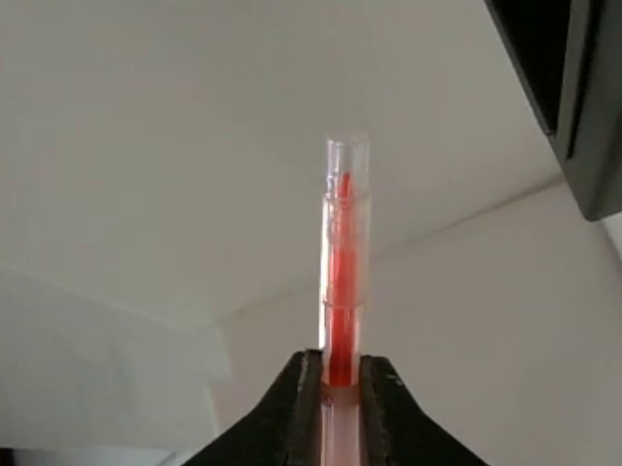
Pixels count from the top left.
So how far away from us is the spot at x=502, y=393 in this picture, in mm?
832 millimetres.

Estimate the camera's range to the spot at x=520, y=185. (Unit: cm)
87.1 centimetres.

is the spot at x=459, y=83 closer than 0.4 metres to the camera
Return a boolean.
False

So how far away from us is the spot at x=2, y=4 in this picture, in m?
0.397 metres.

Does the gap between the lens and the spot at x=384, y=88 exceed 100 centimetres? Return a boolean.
False

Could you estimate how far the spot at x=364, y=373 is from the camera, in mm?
132 millimetres.

